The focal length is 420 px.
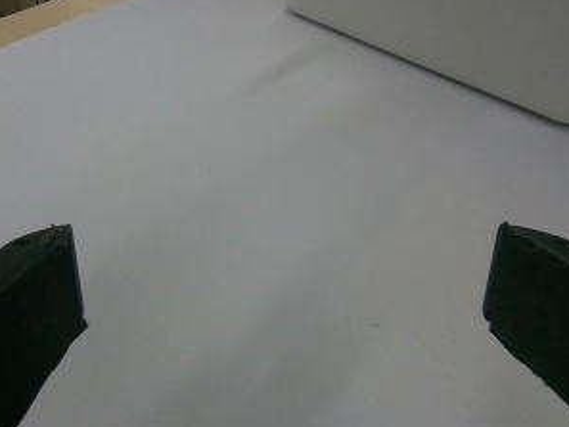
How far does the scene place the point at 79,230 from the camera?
0.216 metres

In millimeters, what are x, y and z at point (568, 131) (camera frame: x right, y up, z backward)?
(198, 58, -307)

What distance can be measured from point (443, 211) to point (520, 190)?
5.5 cm

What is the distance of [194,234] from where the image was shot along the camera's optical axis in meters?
0.222

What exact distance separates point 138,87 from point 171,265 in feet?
0.532

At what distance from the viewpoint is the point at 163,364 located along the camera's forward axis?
17.6 centimetres

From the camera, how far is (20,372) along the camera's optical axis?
6.5 centimetres

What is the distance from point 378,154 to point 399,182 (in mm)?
26

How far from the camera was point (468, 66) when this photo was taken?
12.35 inches

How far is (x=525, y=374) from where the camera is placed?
0.191 metres

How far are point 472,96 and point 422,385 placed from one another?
23.2 cm

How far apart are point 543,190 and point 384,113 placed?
4.36 inches

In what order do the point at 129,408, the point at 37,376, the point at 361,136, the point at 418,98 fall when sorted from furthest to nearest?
the point at 418,98 > the point at 361,136 > the point at 129,408 > the point at 37,376

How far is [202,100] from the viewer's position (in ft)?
0.979

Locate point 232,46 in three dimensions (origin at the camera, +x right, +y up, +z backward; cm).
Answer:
(-4.4, 14.2, -34.9)

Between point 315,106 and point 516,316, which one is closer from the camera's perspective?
point 516,316

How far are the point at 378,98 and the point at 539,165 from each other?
0.115 m

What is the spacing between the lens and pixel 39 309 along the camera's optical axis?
0.069 metres

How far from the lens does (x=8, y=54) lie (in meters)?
0.317

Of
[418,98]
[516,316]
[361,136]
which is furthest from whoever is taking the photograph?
[418,98]

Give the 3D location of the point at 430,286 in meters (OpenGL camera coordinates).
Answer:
(0.072, -0.036, -0.216)

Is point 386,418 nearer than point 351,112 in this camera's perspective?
Yes
